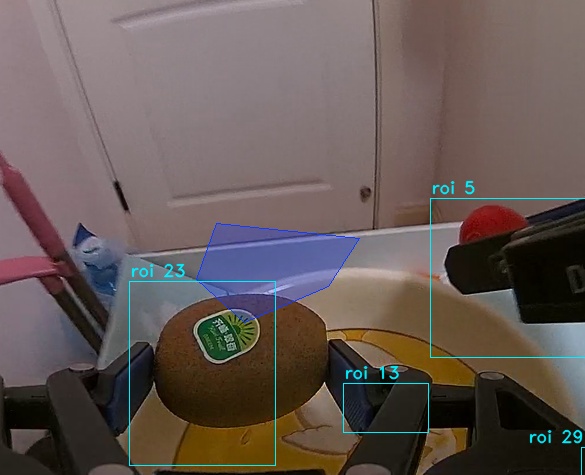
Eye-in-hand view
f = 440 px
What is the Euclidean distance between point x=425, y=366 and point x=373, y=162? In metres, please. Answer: Looks like 1.088 m.
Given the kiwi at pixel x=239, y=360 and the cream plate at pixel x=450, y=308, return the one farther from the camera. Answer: My answer is the cream plate.
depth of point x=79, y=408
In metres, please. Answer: Roughly 0.077 m.
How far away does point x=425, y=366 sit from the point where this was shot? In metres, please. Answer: That's 0.210 m.
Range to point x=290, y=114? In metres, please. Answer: The depth is 1.124 m.
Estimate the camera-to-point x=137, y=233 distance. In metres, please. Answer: The depth is 1.357 m.
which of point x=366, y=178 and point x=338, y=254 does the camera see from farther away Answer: I'd go with point x=366, y=178.
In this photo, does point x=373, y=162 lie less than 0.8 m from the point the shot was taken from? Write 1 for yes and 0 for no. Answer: 0
